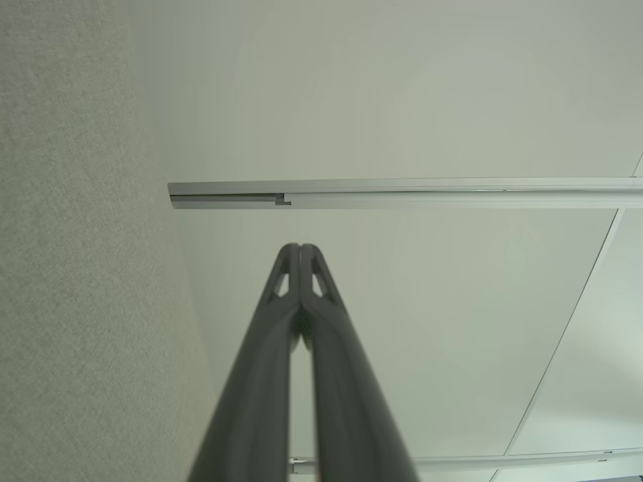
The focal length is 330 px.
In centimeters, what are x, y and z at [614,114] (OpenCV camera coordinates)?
(60.0, -26.0, 66.1)

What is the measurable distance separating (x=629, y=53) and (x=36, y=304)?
95.5 centimetres

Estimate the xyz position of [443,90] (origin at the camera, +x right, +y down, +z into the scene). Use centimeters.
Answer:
(23.7, -29.4, 63.2)

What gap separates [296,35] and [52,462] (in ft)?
2.157

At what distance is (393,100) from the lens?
0.639 m

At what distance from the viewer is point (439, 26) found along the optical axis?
57.9 centimetres

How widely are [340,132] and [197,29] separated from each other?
12.86 inches

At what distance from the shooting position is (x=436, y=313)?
88.8 centimetres

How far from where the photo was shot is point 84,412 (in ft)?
0.733

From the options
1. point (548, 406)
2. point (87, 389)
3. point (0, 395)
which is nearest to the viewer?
point (0, 395)

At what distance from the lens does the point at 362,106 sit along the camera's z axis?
25.33 inches

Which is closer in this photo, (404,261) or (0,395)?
(0,395)

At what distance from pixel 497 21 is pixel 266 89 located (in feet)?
1.435

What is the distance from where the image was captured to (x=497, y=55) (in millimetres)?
605

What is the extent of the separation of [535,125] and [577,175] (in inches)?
6.42

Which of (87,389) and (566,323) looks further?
(566,323)

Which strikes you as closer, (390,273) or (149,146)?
(149,146)

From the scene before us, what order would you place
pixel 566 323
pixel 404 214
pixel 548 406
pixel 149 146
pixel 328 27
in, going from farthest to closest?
pixel 548 406
pixel 566 323
pixel 404 214
pixel 328 27
pixel 149 146

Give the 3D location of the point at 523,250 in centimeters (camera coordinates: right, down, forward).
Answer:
(48.7, 2.3, 80.5)

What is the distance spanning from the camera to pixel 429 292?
858 mm

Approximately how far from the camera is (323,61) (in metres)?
0.602

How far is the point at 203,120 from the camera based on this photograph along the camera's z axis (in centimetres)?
64.6

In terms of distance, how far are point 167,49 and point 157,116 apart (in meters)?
0.128
